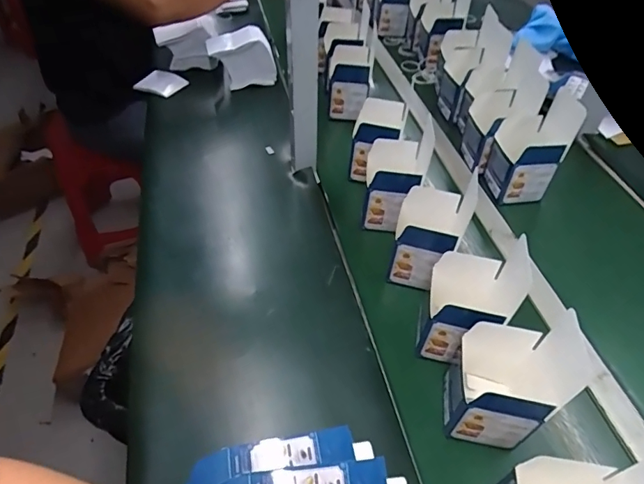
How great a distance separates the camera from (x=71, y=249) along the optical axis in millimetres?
1543

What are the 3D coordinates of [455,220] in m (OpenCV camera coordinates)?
(0.189, -0.031, 0.644)

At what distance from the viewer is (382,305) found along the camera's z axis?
0.731 m

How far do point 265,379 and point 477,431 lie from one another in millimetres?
267

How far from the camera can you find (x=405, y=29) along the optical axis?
1096mm

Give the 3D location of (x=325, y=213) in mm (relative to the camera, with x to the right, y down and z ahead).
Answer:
(6, -45, 729)

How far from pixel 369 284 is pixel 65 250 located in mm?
1237

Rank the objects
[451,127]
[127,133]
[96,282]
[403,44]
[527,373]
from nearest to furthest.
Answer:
[527,373] → [451,127] → [403,44] → [127,133] → [96,282]

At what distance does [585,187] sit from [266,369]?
0.571 m

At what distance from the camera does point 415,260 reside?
62.2 cm

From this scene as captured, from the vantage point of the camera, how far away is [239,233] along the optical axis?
0.732 meters

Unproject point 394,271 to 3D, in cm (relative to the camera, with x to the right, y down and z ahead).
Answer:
(10.3, 4.2, 65.0)

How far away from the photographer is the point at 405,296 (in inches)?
27.43

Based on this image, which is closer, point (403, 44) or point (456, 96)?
point (456, 96)

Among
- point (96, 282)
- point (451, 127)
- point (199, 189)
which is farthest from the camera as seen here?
point (96, 282)

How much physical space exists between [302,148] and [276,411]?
0.424 metres

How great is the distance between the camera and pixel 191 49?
3.253 feet

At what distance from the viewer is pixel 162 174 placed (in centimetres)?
81.0

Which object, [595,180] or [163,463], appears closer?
[163,463]

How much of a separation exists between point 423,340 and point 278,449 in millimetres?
219

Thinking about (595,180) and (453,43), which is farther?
(453,43)

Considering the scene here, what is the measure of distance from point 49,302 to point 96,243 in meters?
0.245

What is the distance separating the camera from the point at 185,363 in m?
0.607
